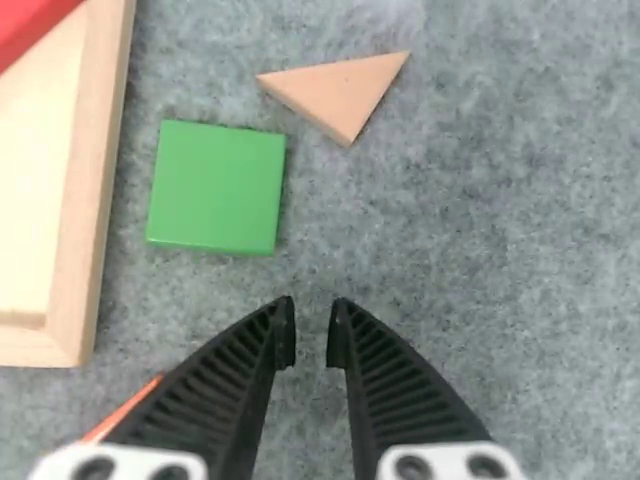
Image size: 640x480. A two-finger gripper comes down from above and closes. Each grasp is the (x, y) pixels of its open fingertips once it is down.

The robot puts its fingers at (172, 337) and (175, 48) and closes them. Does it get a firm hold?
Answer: Yes

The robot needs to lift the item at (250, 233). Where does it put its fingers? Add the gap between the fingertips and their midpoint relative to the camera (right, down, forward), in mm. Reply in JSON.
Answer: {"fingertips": [[222, 84], [224, 306]], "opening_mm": 64, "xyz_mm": [-31, -13, 129]}

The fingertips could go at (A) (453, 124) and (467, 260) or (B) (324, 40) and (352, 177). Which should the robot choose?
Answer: B

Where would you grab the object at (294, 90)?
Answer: [[325, 33], [360, 183]]

